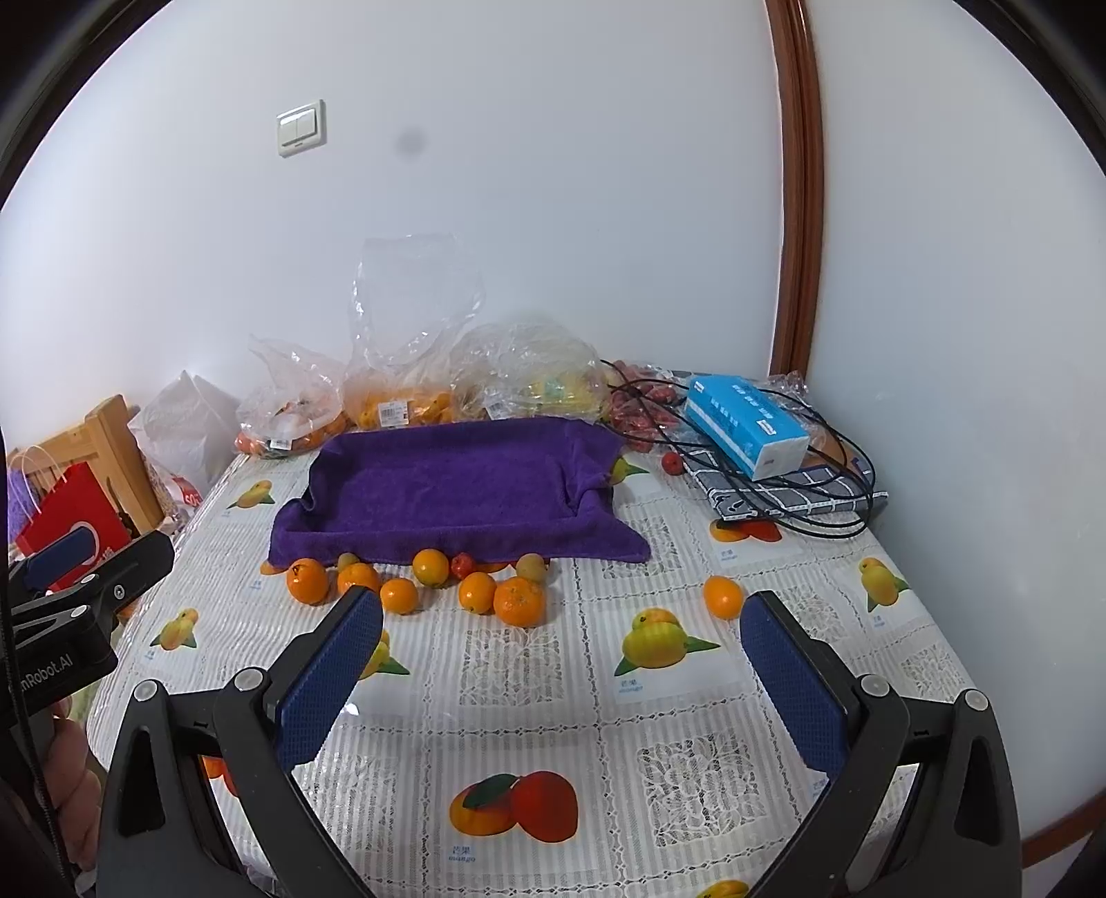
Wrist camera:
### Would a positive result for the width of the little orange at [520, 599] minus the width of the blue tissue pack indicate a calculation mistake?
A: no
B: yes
B

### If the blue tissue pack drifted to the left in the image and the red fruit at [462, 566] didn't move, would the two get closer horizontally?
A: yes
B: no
A

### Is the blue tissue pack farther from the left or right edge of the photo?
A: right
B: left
B

